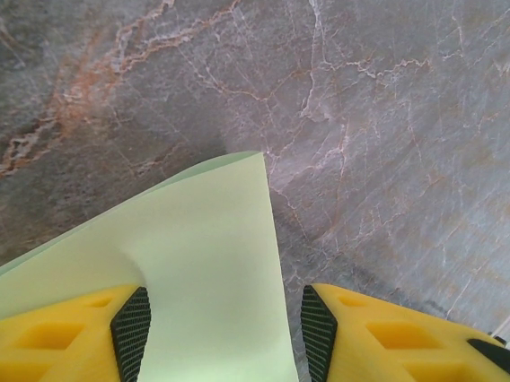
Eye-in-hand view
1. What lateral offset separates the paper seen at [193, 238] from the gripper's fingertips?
8 millimetres to the left
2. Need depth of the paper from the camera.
94 millimetres
